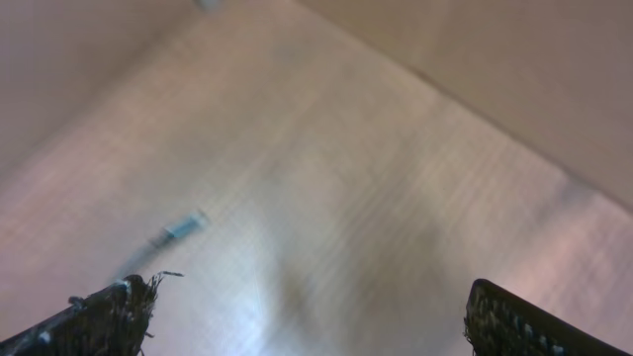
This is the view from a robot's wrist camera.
(1) How far back from the lens is the surface at (177, 76), in millimeters? Number only.
Solution: 312
(2) I'd like to know which is nearer the camera: the surface at (511, 322) or the surface at (263, 78).
Solution: surface at (511, 322)
(3) The surface at (84, 246) and the surface at (502, 319): which is further from the camera?
Solution: surface at (84, 246)
(4) what is distance of the surface at (116, 117) to the camera
(Unit: millimeters) Number only.
Solution: 300
(5) What's the distance to the surface at (303, 216) from the camera position, in millimeters? Number only.
Solution: 267
